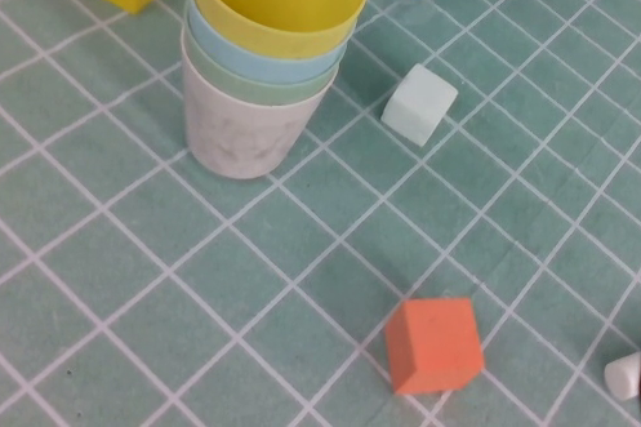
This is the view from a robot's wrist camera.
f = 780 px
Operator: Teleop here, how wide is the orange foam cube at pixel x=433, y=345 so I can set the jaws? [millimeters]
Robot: About 50 mm, judging by the image.
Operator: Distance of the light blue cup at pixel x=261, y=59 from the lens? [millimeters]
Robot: It's roughly 350 mm from the lens.
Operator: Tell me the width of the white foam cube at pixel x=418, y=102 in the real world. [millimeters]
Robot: It measures about 34 mm.
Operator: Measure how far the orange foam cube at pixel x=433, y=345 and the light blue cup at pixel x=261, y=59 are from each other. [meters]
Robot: Somewhere around 0.166 m.
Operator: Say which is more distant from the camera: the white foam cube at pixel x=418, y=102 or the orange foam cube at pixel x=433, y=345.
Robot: The white foam cube is further away.
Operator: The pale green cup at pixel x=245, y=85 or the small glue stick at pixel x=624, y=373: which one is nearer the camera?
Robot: The pale green cup is closer.
